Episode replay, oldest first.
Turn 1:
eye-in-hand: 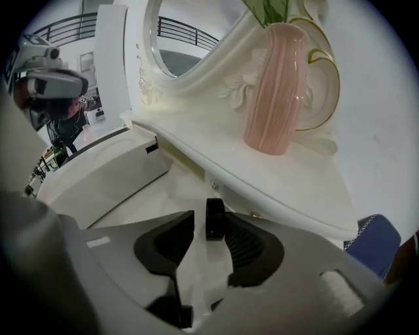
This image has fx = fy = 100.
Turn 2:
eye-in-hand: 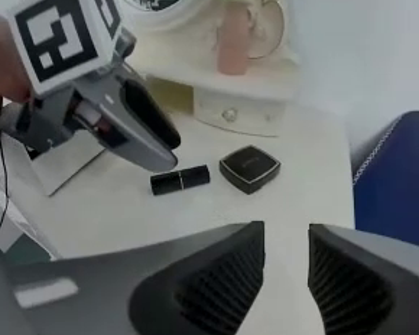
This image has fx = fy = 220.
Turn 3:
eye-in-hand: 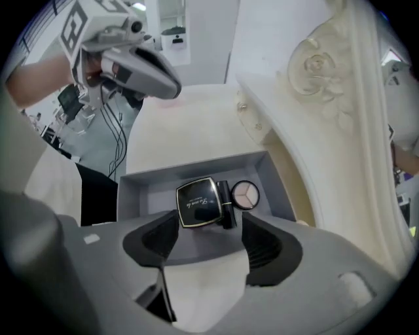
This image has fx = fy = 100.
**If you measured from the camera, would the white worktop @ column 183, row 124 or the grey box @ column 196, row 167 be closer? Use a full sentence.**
Comparing how far the white worktop @ column 183, row 124 and the grey box @ column 196, row 167 are from the camera, the nearer is the grey box.

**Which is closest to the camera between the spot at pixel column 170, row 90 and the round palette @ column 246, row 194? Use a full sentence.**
Depth-wise, of the spot at pixel column 170, row 90 and the round palette @ column 246, row 194, the nearer is the spot at pixel column 170, row 90.

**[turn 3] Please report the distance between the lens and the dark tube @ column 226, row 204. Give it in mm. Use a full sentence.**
The dark tube @ column 226, row 204 lies at roughly 141 millimeters from the camera.

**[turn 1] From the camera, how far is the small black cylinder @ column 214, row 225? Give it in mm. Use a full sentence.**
The small black cylinder @ column 214, row 225 sits 96 millimeters from the camera.

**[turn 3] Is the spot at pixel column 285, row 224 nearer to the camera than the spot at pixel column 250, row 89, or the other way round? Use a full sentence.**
When the spot at pixel column 250, row 89 and the spot at pixel column 285, row 224 are compared by distance to the camera, the closer is the spot at pixel column 285, row 224.

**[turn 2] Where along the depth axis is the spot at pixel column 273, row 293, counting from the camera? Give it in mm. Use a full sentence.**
By my estimate, the spot at pixel column 273, row 293 is 188 millimeters from the camera.

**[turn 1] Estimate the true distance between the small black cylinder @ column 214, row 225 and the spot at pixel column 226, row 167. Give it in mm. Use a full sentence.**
The distance from the small black cylinder @ column 214, row 225 to the spot at pixel column 226, row 167 is 64 millimeters.

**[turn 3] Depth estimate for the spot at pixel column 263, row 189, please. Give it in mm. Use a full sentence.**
The spot at pixel column 263, row 189 sits 167 millimeters from the camera.

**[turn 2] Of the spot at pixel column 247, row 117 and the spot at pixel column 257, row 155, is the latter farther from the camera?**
No

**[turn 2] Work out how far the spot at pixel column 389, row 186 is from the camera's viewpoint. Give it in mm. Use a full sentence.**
The scene depth at the spot at pixel column 389, row 186 is 374 millimeters.

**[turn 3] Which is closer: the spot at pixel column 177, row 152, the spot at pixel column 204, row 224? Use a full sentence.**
In the comparison between the spot at pixel column 177, row 152 and the spot at pixel column 204, row 224, the closer to the camera is the spot at pixel column 204, row 224.

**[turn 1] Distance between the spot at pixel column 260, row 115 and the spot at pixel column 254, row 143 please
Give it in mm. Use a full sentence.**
The distance separating the spot at pixel column 260, row 115 and the spot at pixel column 254, row 143 is roughly 28 millimeters.

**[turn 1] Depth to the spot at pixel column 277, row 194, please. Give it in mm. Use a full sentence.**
The range from the camera to the spot at pixel column 277, row 194 is 66 millimeters.

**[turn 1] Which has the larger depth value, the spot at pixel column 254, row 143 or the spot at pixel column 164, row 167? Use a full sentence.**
Given the spot at pixel column 254, row 143 and the spot at pixel column 164, row 167, the farther one from the lens is the spot at pixel column 164, row 167.

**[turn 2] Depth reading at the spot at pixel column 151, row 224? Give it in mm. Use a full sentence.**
Seen from the camera, the spot at pixel column 151, row 224 lies at a depth of 267 millimeters.

